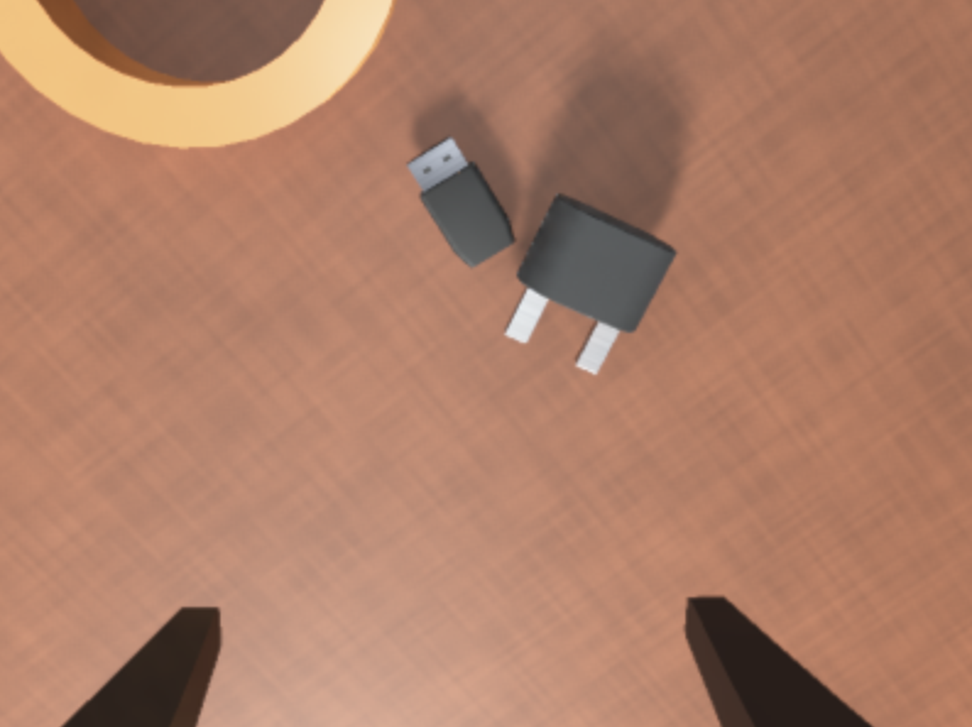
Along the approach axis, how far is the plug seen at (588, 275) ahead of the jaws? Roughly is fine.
Ignoring sideways offset, the plug seen at (588, 275) is ahead of the fingertips along the gripper's axis by 0.13 metres.

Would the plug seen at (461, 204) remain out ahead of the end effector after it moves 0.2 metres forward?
No

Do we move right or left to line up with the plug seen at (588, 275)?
In the photo, the plug seen at (588, 275) is found to the right of the gripper.

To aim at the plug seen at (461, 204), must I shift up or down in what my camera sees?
As shown by the wrist cam, the gripper reaches the plug seen at (461, 204) in aim by moving up.

